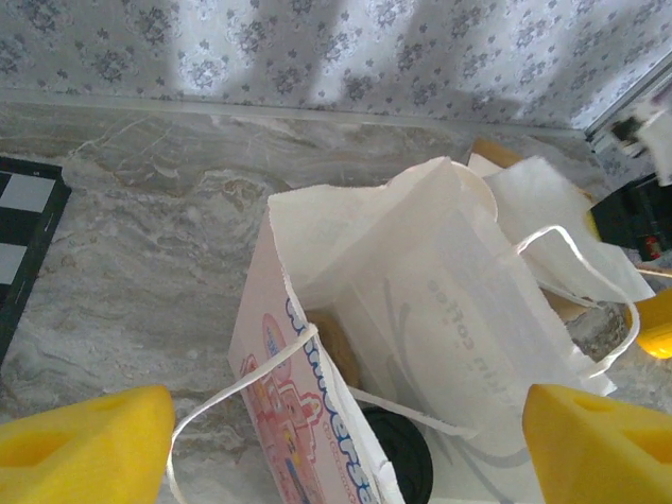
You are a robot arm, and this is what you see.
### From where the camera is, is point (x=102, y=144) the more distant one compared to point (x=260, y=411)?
Yes.

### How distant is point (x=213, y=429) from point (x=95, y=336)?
Approx. 15.2 cm.

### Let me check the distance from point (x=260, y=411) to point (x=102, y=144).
Approx. 38.7 cm.

